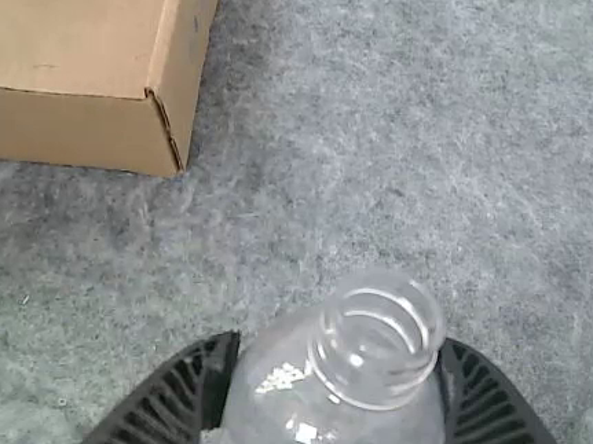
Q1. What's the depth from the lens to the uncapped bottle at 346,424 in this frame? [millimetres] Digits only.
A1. 126

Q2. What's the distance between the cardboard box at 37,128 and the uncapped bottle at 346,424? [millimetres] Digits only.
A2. 136

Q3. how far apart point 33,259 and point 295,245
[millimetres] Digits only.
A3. 87

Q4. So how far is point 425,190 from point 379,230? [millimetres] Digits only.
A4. 24

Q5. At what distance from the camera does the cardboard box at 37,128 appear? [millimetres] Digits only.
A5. 199

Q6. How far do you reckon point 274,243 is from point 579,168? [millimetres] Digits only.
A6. 117

